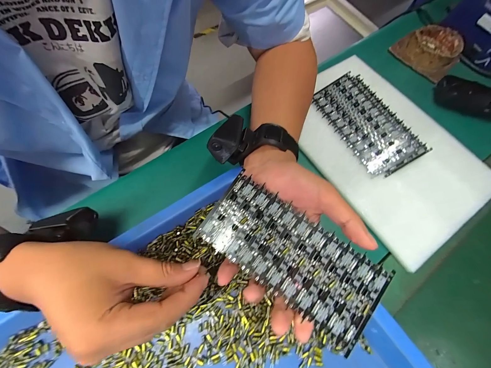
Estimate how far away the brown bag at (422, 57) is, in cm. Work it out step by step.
Edge pixels: (399, 39), (446, 74)
True size ≈ 11.4 cm
Apparent size = √((446 − 399)² + (74 − 39)²) = 59 px
Focal length ≈ 220 px
Distance = focal length × true size / apparent size = 220 × 11.4 / 59 = 42.5 cm
